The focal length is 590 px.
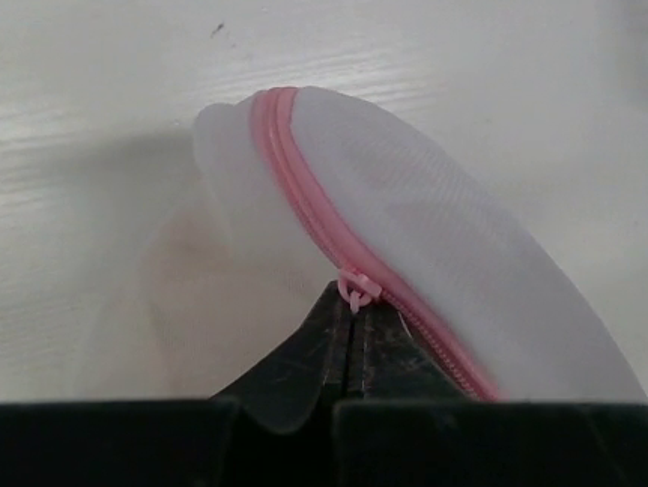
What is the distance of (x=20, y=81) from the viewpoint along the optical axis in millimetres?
247

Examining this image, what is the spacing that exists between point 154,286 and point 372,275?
173 millimetres

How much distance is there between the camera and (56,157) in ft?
0.835

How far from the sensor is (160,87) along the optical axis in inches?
10.43

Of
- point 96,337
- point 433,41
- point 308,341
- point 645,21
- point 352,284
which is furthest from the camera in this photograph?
point 645,21

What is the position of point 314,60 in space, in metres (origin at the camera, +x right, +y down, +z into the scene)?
(-0.004, -0.089, 0.287)

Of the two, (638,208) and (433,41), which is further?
(638,208)

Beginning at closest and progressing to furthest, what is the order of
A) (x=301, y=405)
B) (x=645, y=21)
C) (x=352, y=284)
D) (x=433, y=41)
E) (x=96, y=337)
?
(x=301, y=405) < (x=352, y=284) < (x=96, y=337) < (x=433, y=41) < (x=645, y=21)

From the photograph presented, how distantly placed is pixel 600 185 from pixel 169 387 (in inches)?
11.03

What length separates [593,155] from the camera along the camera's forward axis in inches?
13.99

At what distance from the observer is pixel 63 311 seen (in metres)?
0.263

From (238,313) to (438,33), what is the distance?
0.587 feet

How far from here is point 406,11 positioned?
300 millimetres

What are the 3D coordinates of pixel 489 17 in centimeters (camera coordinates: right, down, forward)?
(9.2, -12.7, 31.8)

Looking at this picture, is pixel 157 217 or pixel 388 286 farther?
pixel 157 217

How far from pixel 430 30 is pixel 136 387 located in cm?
23.0

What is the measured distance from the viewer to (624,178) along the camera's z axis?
367 millimetres

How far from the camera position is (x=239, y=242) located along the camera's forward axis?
28.3cm

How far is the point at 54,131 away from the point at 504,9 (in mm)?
239

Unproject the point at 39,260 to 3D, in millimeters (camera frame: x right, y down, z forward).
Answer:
(-118, 7, 258)

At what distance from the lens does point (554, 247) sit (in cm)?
35.3

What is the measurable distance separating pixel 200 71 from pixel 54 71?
59 millimetres

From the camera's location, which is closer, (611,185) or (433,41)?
(433,41)
